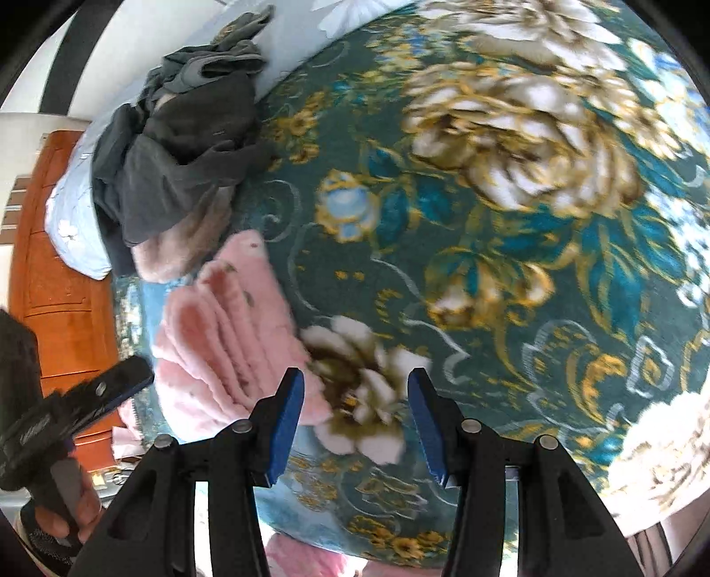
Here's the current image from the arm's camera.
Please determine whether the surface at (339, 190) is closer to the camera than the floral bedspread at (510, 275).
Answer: no
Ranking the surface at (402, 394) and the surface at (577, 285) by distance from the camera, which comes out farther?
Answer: the surface at (402, 394)
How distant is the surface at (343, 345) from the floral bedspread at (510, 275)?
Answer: 16.2 centimetres
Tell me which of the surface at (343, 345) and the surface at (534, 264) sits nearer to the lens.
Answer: the surface at (534, 264)
